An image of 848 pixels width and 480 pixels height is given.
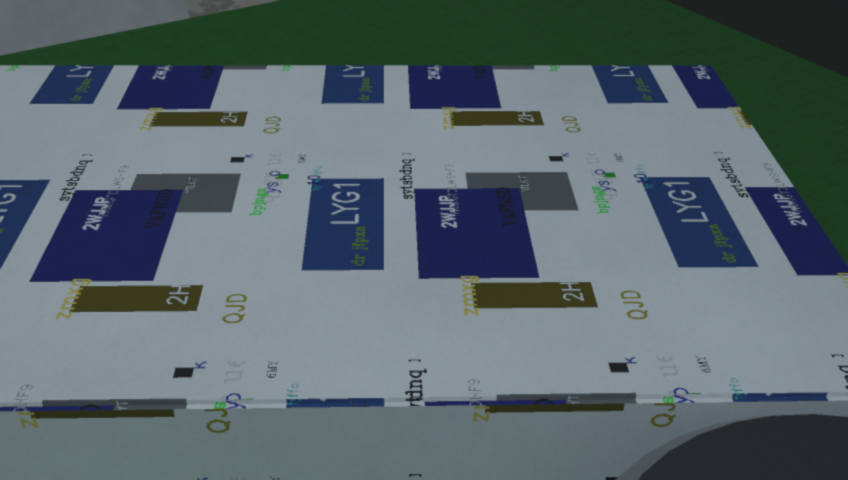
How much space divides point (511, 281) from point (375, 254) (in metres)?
0.028

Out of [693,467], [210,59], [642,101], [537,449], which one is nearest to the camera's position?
[693,467]

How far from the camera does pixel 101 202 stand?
8.30 inches

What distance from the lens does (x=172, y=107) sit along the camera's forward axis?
9.82 inches

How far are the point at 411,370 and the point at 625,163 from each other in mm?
88

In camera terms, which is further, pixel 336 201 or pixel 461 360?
pixel 336 201

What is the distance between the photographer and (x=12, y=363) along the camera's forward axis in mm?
167

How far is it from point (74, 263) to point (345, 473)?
6.9cm

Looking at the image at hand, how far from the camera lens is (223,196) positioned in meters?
0.214

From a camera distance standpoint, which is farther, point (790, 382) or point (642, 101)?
point (642, 101)

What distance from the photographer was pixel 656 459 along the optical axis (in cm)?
14.9

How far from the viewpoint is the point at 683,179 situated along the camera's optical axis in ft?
0.731

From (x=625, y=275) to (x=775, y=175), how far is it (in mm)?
57

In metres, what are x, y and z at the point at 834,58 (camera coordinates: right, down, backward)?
(0.147, -0.065, -0.354)

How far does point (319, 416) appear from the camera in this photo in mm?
162

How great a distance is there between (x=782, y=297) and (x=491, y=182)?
0.067 m

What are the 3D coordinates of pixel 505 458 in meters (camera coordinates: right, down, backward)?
(0.014, 0.037, -0.169)

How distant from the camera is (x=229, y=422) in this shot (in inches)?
6.38

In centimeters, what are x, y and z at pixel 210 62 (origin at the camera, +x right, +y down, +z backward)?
(-7.6, -6.4, -35.4)

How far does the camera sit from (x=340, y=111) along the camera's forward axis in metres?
0.249

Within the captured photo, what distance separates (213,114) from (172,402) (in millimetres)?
104

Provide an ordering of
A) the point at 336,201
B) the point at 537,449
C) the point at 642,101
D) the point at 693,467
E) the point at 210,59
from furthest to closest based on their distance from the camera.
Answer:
the point at 210,59
the point at 642,101
the point at 336,201
the point at 537,449
the point at 693,467
